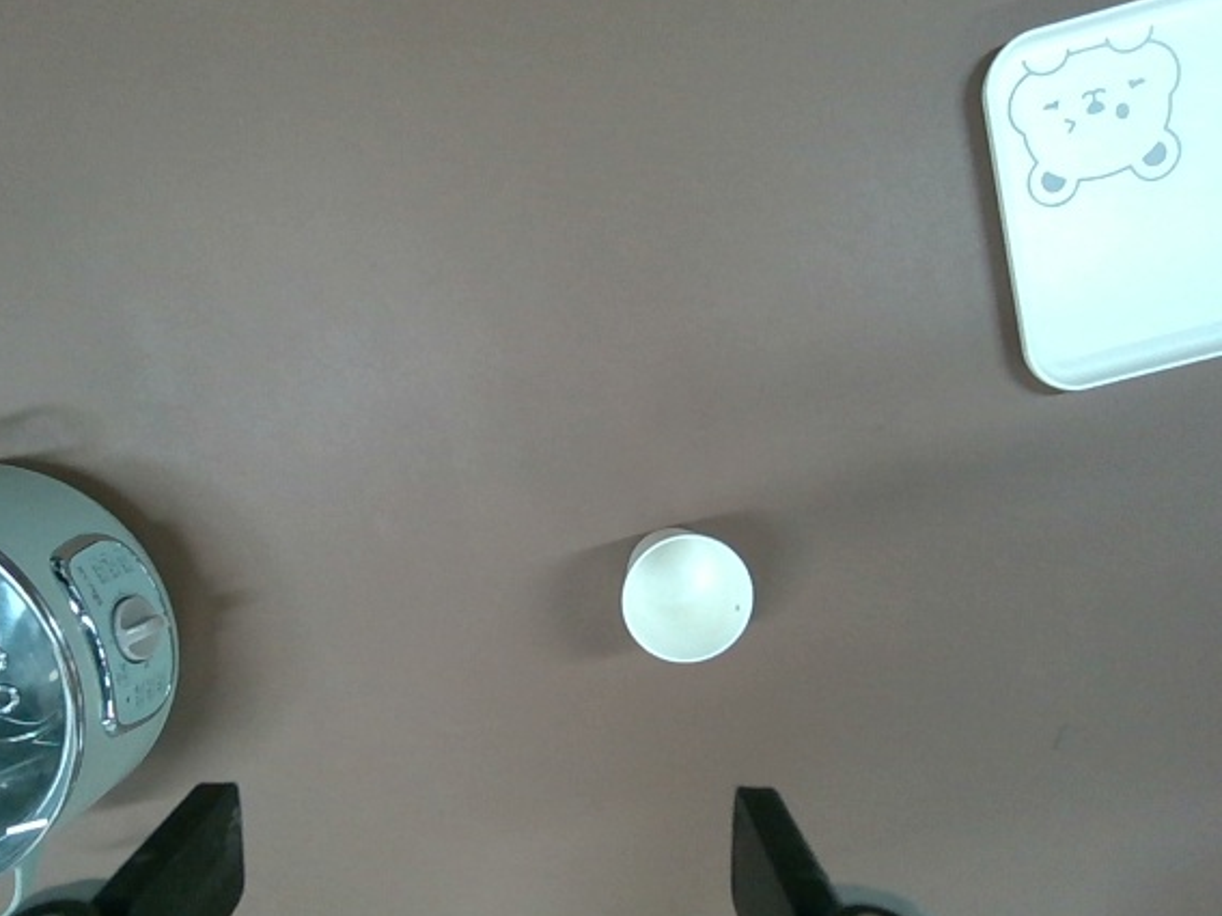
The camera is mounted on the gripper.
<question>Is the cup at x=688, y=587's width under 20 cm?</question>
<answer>Yes.</answer>
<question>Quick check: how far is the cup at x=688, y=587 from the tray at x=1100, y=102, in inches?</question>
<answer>About 15.5 in.</answer>
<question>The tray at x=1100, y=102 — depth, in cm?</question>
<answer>About 51.3 cm.</answer>
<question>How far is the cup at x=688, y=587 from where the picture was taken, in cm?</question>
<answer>About 50.4 cm.</answer>
